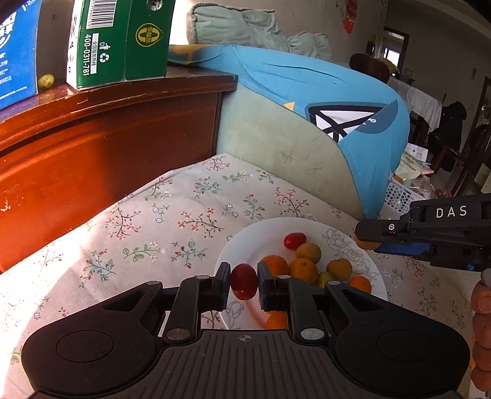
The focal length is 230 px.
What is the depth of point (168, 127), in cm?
32.0
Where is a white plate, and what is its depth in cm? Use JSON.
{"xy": [261, 238], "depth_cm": 27.7}
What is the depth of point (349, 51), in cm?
156.7
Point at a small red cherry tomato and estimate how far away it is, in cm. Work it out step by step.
Position in the image: (242, 276)
Edge pixels: (244, 263), (244, 300)
Apparent size = 300 - 263 = 37 px
Real size ≈ 2.4 cm
Distance = focal length · real size / apparent size = 230 · 2.4 / 37 = 14.9 cm
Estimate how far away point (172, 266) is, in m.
0.24
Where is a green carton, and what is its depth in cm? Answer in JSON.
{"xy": [118, 40], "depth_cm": 16.5}
